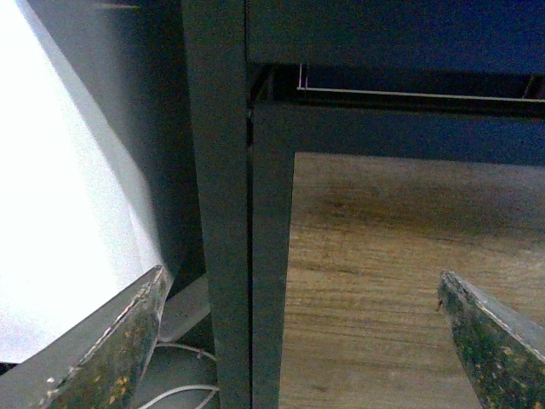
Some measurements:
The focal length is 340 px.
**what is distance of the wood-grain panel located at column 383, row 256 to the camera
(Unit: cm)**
28 centimetres

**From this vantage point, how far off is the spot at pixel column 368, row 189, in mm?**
245 millimetres

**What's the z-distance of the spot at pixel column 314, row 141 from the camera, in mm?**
216 millimetres

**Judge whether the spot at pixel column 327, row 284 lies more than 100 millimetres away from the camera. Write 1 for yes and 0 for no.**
1

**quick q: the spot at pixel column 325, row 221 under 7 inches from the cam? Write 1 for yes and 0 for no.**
0

